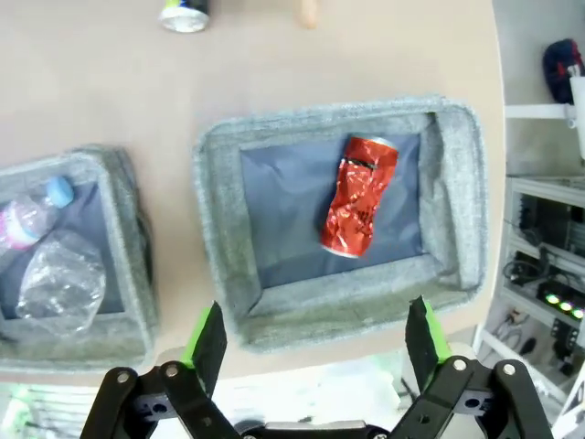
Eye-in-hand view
Is the point at (576, 142) further back in the scene than the crushed red can near (356, 196)? yep
The point at (550, 92) — depth? around 1422 millimeters
Measure the crushed red can near (356, 196) to the point at (410, 149), straight line. around 99 millimeters
What's the 3D distance the point at (576, 142) to the point at (18, 130)? around 2530 millimeters
Need depth of the point at (467, 27) from the camera. around 350 millimeters
